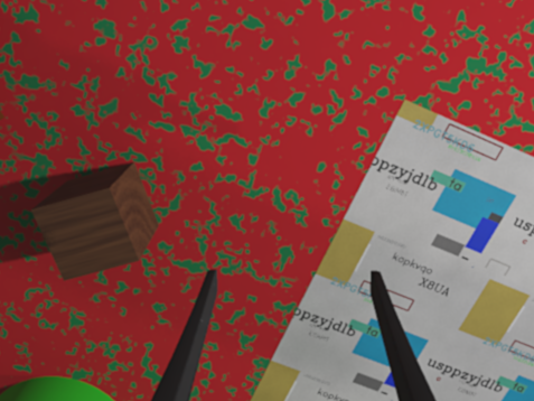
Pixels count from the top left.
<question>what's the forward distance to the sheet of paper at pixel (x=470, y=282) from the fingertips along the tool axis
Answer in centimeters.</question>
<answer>About 11.4 cm</answer>
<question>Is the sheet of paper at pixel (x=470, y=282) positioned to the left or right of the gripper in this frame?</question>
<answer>Right</answer>
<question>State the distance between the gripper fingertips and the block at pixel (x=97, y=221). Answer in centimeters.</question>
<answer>About 11.4 cm</answer>
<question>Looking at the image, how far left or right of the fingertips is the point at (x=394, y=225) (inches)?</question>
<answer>Right: 2.1 in</answer>
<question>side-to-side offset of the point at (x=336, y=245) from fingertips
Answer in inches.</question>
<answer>Right: 0.9 in</answer>
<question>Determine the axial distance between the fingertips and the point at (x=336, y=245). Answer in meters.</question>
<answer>About 0.112 m</answer>
